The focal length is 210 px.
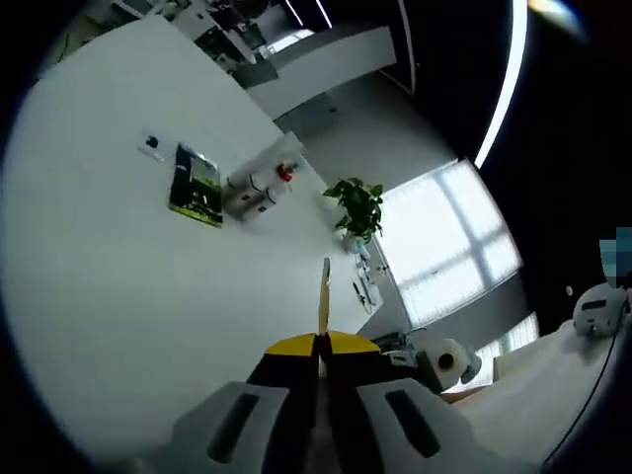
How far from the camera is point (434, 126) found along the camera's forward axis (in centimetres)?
250.1

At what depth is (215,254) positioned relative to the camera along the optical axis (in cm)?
30.0

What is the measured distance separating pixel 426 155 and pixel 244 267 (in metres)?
2.937

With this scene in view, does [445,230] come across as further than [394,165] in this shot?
No

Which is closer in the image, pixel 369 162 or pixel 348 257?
pixel 348 257

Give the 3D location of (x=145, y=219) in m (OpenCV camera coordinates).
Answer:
(-0.220, -0.022, 0.195)

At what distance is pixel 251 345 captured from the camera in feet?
0.909

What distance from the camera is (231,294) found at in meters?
0.294

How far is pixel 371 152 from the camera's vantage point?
2750 millimetres

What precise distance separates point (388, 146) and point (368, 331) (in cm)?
252.3

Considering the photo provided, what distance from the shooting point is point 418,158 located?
8.262ft

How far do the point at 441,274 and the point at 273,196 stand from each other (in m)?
2.457

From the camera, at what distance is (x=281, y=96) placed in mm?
2316

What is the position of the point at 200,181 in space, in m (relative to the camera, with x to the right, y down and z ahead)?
(-0.213, -0.101, 0.321)

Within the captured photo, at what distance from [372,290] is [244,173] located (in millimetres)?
1439

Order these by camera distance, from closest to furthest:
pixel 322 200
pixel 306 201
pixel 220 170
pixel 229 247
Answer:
pixel 229 247 → pixel 220 170 → pixel 306 201 → pixel 322 200

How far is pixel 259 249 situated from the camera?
423mm
